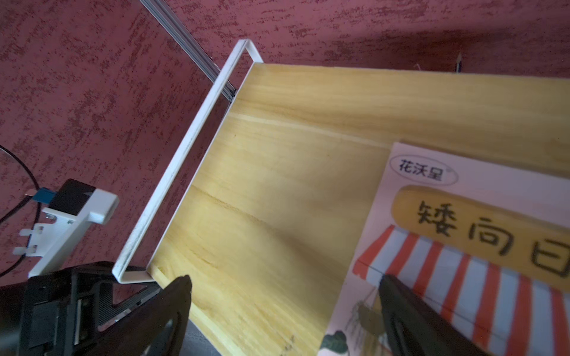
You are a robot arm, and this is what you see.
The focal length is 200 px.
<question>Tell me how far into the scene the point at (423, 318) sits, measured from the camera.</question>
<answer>0.066 m</answer>
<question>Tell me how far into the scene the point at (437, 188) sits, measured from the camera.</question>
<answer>0.100 m</answer>
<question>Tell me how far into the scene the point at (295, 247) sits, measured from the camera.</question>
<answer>0.121 m</answer>
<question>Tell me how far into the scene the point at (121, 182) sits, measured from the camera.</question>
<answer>0.527 m</answer>
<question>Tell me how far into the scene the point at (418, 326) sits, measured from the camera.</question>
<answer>0.067 m</answer>
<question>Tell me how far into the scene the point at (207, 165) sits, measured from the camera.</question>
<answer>0.174 m</answer>
